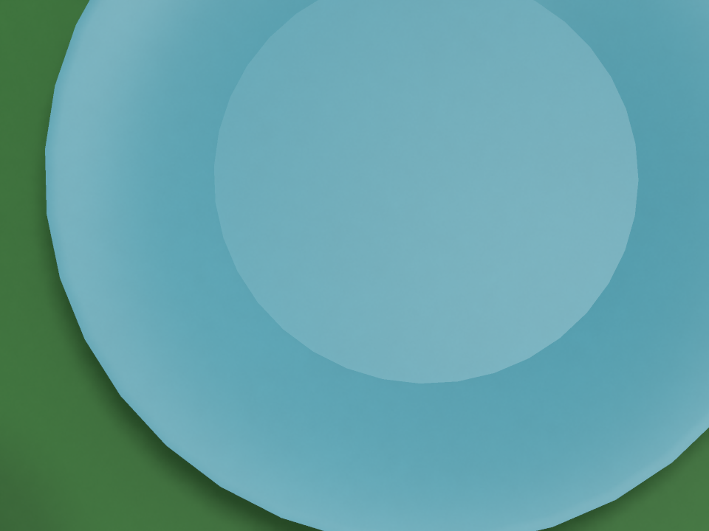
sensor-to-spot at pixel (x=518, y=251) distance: 50.5 centimeters.
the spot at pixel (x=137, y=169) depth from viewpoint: 50.2 centimeters.
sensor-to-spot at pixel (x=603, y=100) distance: 51.2 centimeters.
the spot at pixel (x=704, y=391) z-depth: 48.6 centimeters.
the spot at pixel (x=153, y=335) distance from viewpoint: 49.2 centimeters.
